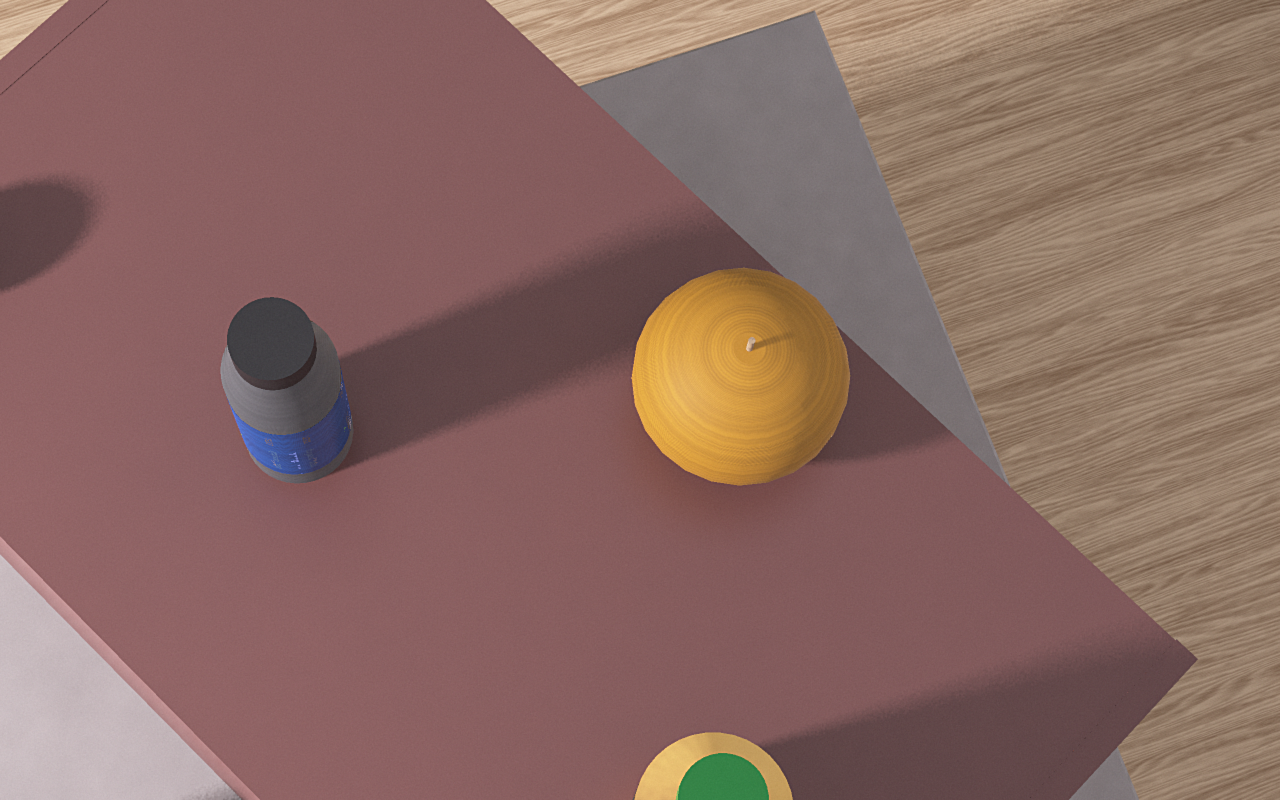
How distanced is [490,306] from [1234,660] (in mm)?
1217

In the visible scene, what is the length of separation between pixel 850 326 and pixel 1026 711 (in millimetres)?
504

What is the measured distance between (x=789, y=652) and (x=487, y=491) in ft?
0.437

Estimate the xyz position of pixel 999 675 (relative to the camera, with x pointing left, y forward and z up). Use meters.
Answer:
(-0.139, 1.007, -0.107)

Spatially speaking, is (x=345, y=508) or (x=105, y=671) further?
(x=105, y=671)

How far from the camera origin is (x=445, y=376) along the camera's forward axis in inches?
40.47

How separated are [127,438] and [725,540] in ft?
0.776

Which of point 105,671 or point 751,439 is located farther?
point 105,671

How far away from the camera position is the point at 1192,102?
7.305ft

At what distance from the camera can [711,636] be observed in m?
1.005

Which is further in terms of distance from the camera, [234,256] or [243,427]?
[234,256]

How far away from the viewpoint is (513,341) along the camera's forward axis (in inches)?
40.67

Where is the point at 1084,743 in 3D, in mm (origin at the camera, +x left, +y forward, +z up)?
(-171, 1001, -132)

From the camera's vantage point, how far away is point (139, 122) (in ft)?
3.445

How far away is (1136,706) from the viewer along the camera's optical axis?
1006 mm

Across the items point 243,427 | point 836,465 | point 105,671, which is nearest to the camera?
point 243,427

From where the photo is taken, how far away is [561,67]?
220.7cm

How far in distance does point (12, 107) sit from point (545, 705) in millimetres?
324

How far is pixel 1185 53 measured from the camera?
223.8cm

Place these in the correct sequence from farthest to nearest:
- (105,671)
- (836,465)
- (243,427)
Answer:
(105,671), (836,465), (243,427)

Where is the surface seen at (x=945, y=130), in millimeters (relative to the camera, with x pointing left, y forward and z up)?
(-259, 2209, 229)

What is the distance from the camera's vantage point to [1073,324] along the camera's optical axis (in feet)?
7.113

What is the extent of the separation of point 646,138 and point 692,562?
53.6 cm
